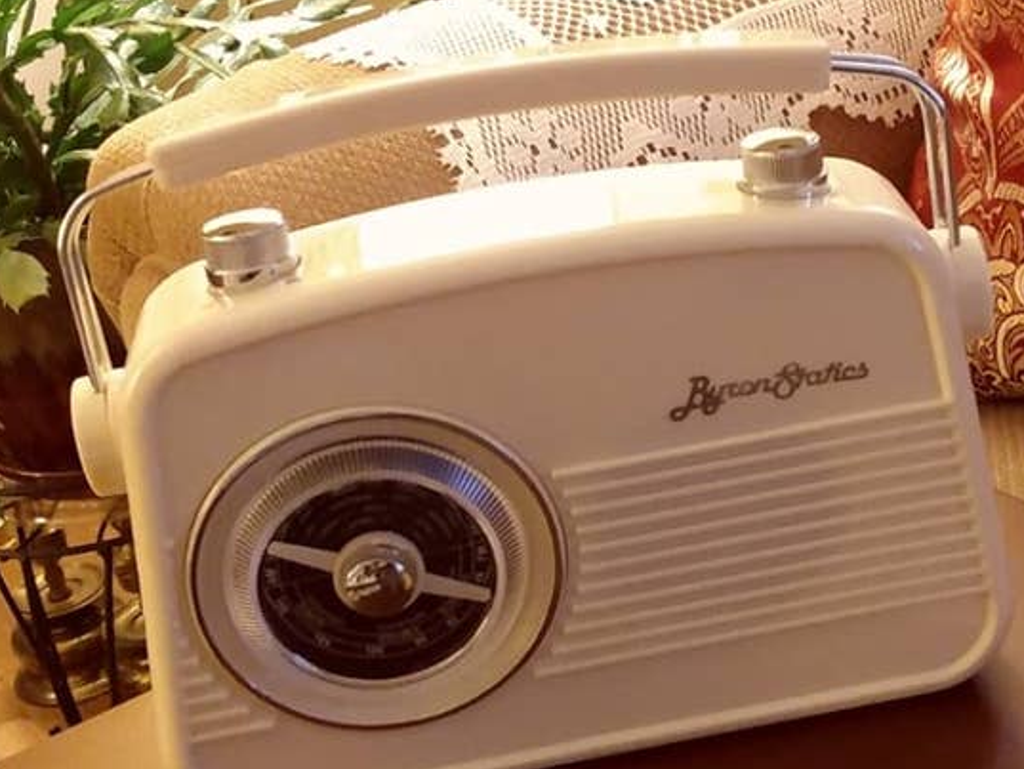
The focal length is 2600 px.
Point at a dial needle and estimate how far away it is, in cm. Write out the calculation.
Pixel: (424, 579)
Edge pixels: (269, 548), (492, 596)
Apparent size = √((492 - 269)² + (596 - 548)²) = 228 px
Physical size ≈ 6.5 cm
Depth = focal length · physical size / apparent size = 2600 · 6.5 / 228 = 74.1 cm
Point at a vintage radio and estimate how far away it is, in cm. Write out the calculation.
Pixel: (550, 445)
Edge pixels: (138, 529), (962, 361)
Apparent size = √((962 - 138)² + (529 - 361)²) = 841 px
Physical size ≈ 24.0 cm
Depth = focal length · physical size / apparent size = 2600 · 24.0 / 841 = 74.2 cm
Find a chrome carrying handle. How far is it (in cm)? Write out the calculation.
Pixel: (494, 98)
Edge pixels: (67, 212), (906, 67)
Apparent size = √((906 - 67)² + (212 - 67)²) = 851 px
Physical size ≈ 24.6 cm
Depth = focal length · physical size / apparent size = 2600 · 24.6 / 851 = 75.2 cm
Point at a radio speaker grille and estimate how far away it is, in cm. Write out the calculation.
Pixel: (765, 537)
Edge pixels: (574, 579), (967, 491)
Apparent size = √((967 - 574)² + (579 - 491)²) = 403 px
Physical size ≈ 11.7 cm
Depth = focal length · physical size / apparent size = 2600 · 11.7 / 403 = 75.5 cm
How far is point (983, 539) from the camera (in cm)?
75.9
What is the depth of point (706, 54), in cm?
75.2
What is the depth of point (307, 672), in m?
0.751
